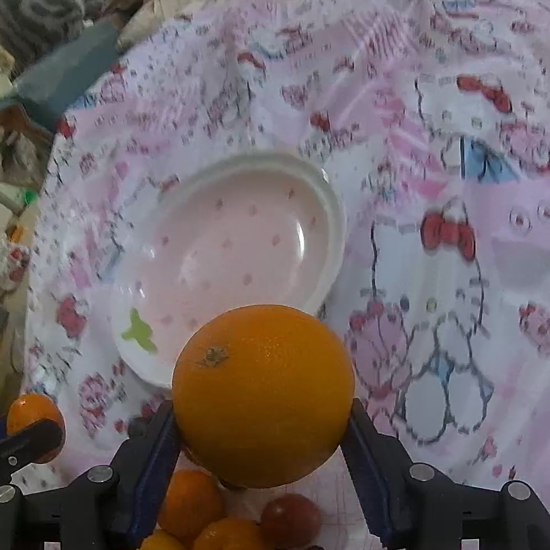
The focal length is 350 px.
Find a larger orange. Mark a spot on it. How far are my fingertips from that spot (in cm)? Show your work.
Where the fingertips would meet: at (263, 415), depth: about 12.9 cm
Larger orange: at (263, 384), depth: about 9.3 cm
Forward = object depth - fingertip depth = 9.3 - 12.9 = -3.6 cm
Right of the fingertips: about 0.0 cm
Down from the fingertips: about -1.9 cm
Straight-line distance = sqrt(forward^2 + right^2 + down^2) = sqrt((-3.6)^2 + 0.0^2 + (-1.9)^2) = 4.1 cm
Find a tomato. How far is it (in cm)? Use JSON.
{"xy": [291, 519], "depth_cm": 15.2}
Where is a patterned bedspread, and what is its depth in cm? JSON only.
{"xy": [519, 148], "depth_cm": 17.5}
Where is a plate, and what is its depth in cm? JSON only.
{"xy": [253, 229], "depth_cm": 26.7}
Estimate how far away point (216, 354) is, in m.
0.101
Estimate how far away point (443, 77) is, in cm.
22.2
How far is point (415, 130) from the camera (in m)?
0.220
